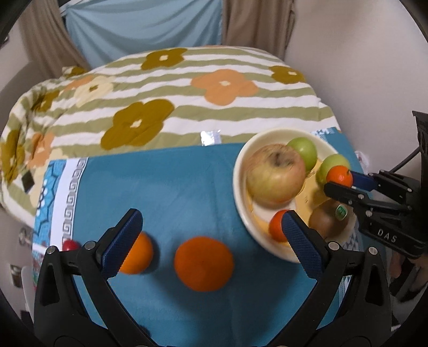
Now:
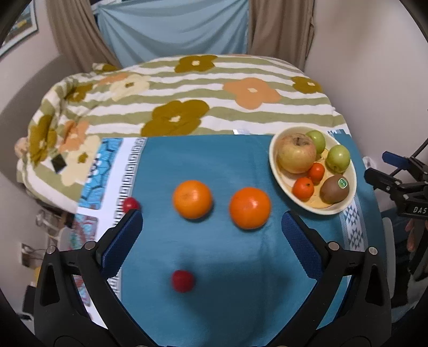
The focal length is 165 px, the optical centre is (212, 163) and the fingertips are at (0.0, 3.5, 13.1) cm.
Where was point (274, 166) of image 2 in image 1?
[241, 193]
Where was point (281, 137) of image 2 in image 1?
[253, 151]
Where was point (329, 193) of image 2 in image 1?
[321, 228]
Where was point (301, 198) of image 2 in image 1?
[279, 238]
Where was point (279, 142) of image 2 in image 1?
[249, 160]
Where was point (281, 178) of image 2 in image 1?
[251, 210]
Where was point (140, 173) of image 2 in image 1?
[79, 207]
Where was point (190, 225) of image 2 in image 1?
[133, 279]
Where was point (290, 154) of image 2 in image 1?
[265, 182]
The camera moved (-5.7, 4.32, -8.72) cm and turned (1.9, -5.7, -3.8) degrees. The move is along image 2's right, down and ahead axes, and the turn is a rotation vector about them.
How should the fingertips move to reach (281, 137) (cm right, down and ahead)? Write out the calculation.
Match in image 1: (253, 151)
Lens distortion: small
With the camera's turn undone = (253, 151) rotated by (-1.9, 5.7, 3.8) degrees = (271, 160)
Disparity in y = 160 - 137 = 23 px
Pixels from centre = 160 - 163 = -3 px
Depth = (focal length · move down - pixels from centre · move ahead) / disparity = (165 · 4.32 - (-3) · (-8.72)) / 23 = (712.8 - 26.16) / 23 = 686.64 / 23 = 29.9 cm
Right of the camera ≈ 13.4 cm
Down from the camera ≈ -5.0 cm
Offset = (right, down, depth) - fingertips = (13.4, -5.0, 29.9) - (0.0, 3.5, 13.1) = (13.4, -8.5, 16.8) cm
Between the fingers? no
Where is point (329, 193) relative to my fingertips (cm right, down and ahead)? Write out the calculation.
Match in image 1: (321, 228)
Lens distortion: too large to triangulate
Depth by eye ≈ 23.0 cm
Right of the camera ≈ 20.1 cm
Down from the camera ≈ 5.2 cm
Offset = (right, down, depth) - fingertips = (20.1, 5.2, 23.0) - (0.0, 3.5, 13.1) = (20.1, 1.7, 9.9) cm
Between the fingers? no
